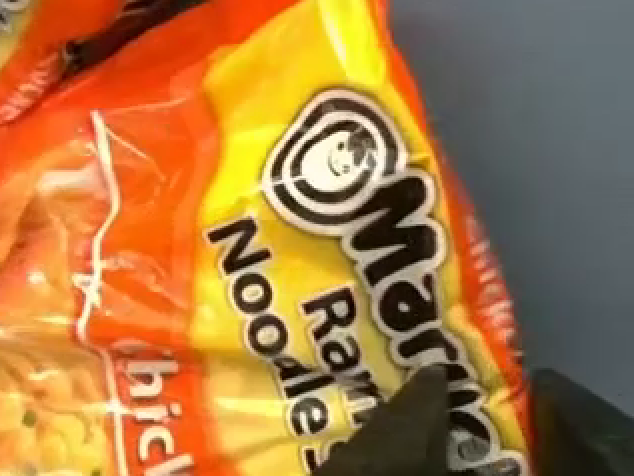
- In the actual world, the point at [205, 233] is how far from the orange packet seen at [187, 317]? Measure in cm. Number only.
= 1.4
- distance from camera to the orange packet seen at [187, 317]? Measure in cm. Number only.
= 11.3
- What distance is the point at [277, 131] from the camera at? Measure in cm. Number only.
= 10.5
- What's the length of the vector from the point at [595, 147] to the point at [435, 341]? Measure in cm. Number only.
= 4.1
- How far apart, point to point, are the point at [619, 207] and the point at [275, 1]? Measure in cm. Number only.
= 6.4
- Distance of the point at [619, 207] from the lens? Measure in cm. Number only.
= 9.9
